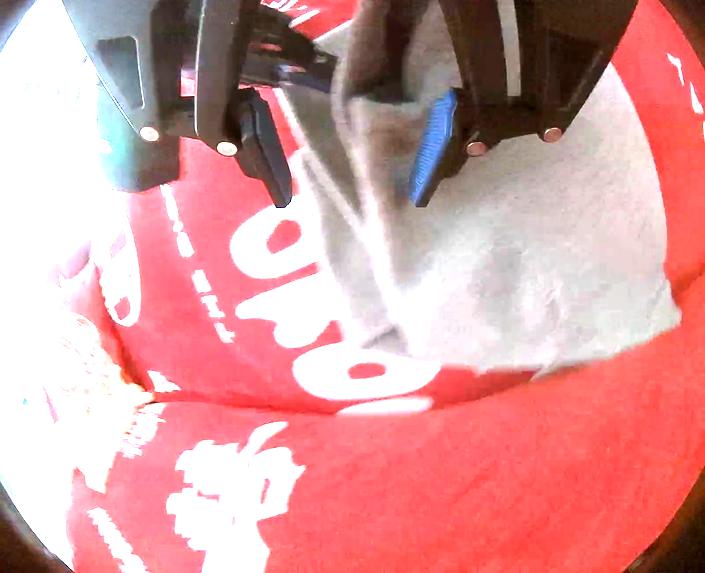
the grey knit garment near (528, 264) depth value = 148 mm
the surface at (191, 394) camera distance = 353 mm
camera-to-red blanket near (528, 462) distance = 94 mm
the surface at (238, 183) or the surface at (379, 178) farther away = The surface at (238, 183)
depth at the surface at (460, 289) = 160 mm
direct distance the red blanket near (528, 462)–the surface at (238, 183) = 293 mm
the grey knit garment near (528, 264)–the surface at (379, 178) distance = 109 mm
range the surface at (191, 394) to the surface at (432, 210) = 432 mm
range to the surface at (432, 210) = 156 mm
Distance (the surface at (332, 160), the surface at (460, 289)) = 115 mm
